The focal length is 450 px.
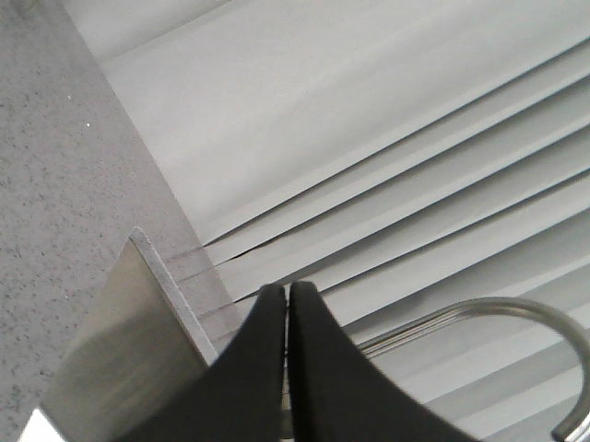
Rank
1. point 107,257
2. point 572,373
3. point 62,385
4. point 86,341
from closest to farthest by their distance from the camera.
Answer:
point 62,385 < point 86,341 < point 107,257 < point 572,373

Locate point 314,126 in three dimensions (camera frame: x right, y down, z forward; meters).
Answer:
(0.042, -0.103, 0.623)

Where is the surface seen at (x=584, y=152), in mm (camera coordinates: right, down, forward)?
(438, -72, 668)

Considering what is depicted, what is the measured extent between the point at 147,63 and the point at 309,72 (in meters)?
0.203

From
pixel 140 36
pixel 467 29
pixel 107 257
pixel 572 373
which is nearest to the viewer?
pixel 107 257

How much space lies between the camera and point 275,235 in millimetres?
666

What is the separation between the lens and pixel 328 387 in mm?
69

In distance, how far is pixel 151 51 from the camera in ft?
1.827

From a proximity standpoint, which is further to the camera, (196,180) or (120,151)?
(196,180)

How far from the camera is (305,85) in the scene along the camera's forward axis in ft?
1.972

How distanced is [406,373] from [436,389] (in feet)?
0.219

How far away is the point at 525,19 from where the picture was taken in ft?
2.000

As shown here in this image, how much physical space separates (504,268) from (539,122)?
0.749 feet

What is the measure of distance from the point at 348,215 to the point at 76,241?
1.370ft

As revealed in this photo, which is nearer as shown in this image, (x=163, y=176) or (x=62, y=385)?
(x=62, y=385)

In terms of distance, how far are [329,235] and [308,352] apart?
598mm

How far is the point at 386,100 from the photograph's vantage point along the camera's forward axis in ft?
2.051

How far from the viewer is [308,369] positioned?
0.074 m

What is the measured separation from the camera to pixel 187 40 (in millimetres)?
558

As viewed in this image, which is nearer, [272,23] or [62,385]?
[62,385]

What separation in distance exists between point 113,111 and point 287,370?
50.4 centimetres

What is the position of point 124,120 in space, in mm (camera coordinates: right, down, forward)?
(-197, -101, 564)

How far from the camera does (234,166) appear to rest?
625 mm
